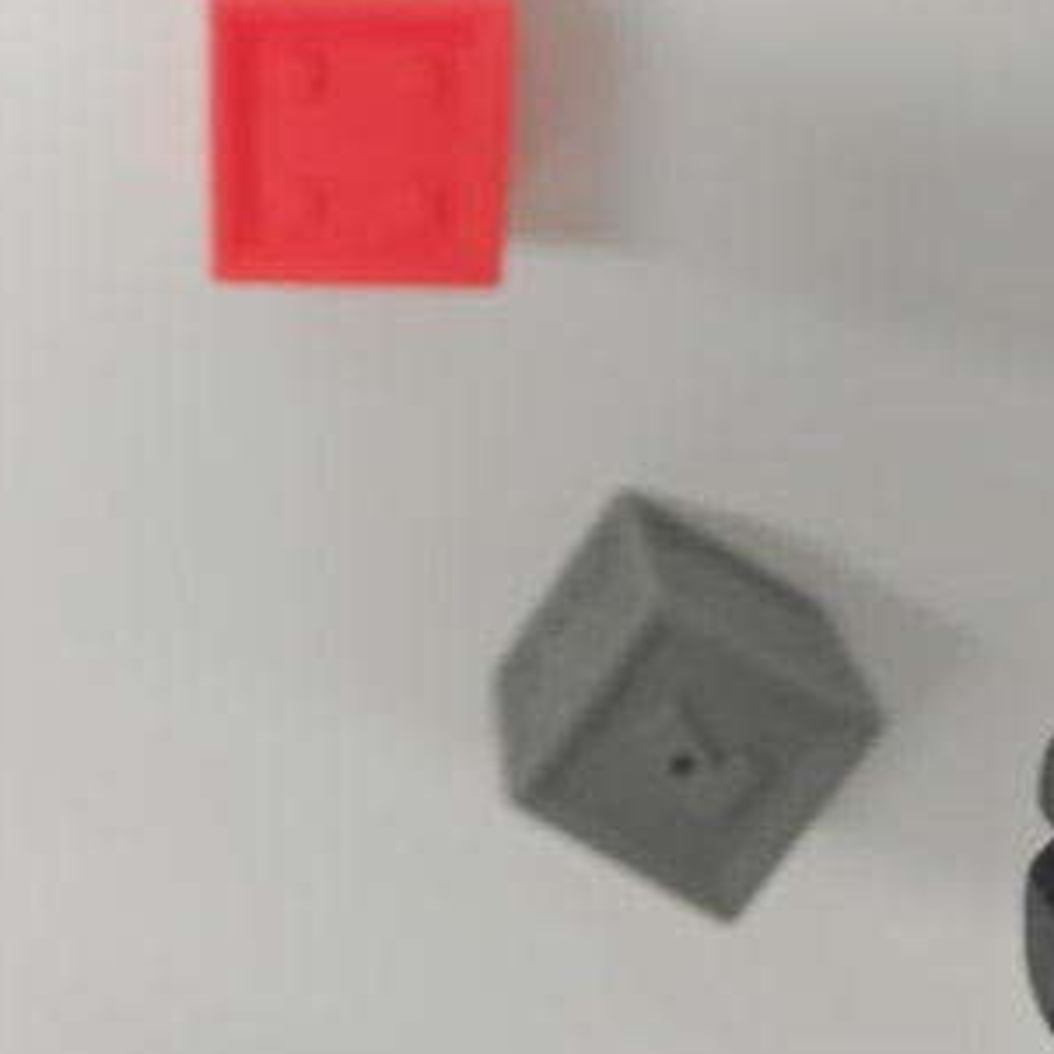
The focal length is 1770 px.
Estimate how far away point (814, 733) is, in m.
0.35
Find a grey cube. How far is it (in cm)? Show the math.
Location: (684, 705)
Opposite edges: (541, 613), (817, 810)
Apparent span = sqrt((817 - 541)^2 + (810 - 613)^2) = 339 px
True span: about 7.0 cm
Depth = focal length * true span / apparent span = 1770 * 7.0 / 339 = 36.5 cm
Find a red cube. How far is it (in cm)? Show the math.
Location: (358, 68)
Opposite edges: (215, 120), (509, 120)
Apparent span = 509 - 215 = 294 px
True span: about 5.3 cm
Depth = focal length * true span / apparent span = 1770 * 5.3 / 294 = 31.9 cm
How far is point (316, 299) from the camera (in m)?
0.38
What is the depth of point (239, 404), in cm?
38.8
